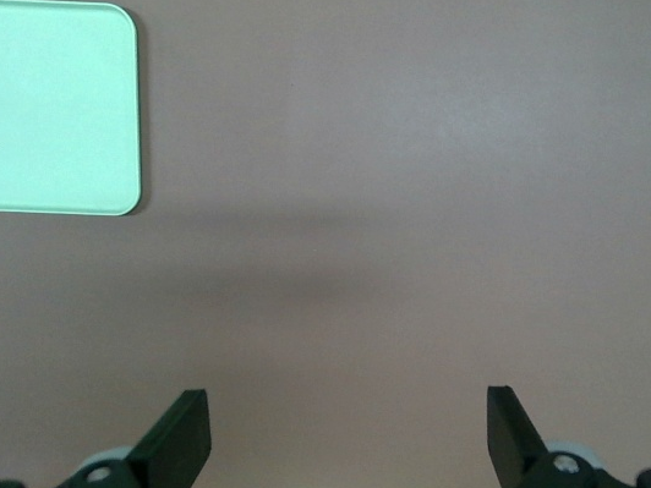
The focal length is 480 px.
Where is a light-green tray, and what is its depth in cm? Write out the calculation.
Position in the image: (63, 131)
Edges: (63, 1), (63, 212)
Size in the image = 212 - 1 = 211 px
Real size ≈ 26.6 cm
Distance = focal length · real size / size in the image = 480 · 26.6 / 211 = 60.5 cm
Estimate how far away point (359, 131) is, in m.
0.612
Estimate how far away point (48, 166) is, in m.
0.615
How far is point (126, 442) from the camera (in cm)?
67.4
